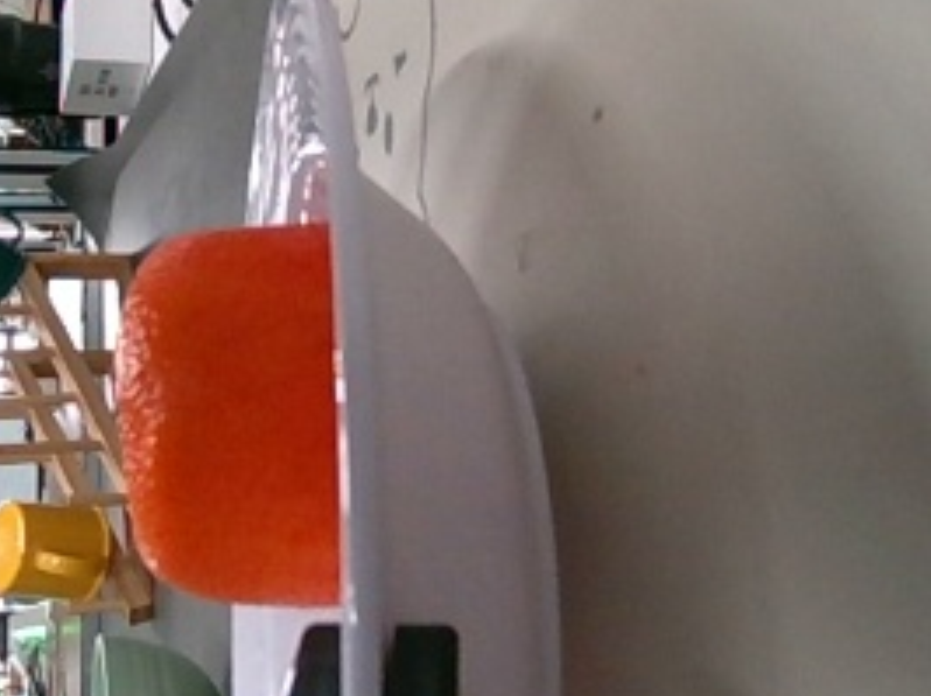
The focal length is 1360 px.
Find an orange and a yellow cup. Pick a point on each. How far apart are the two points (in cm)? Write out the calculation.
Orange: pixel (225, 365), depth ≈ 19.9 cm
Yellow cup: pixel (47, 547), depth ≈ 93.8 cm
Offset in the image plane ≈ 30.9 cm
Depth offset = 93.8 − 19.9 = 73.9 cm
Distance = √(offset in the image plane² + depth offset²) = √(30.9² + 73.9²) = 80.1 cm
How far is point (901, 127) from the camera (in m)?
0.144
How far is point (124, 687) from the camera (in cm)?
55.7
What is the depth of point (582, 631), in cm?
22.1
